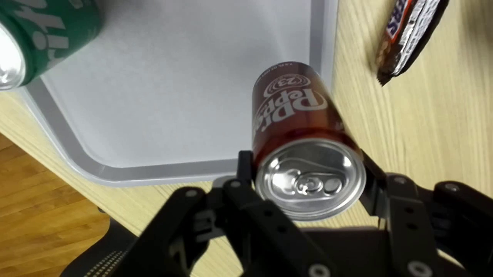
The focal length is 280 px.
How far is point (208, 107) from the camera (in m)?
0.30
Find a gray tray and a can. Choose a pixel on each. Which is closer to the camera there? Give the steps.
Gray tray: at (141, 104), depth ≈ 30.1 cm
Can: at (310, 179), depth ≈ 14.0 cm
Comparison: 14.0 < 30.1
Closer to the camera: can
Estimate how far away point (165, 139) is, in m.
0.33
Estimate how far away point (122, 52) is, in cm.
26.7
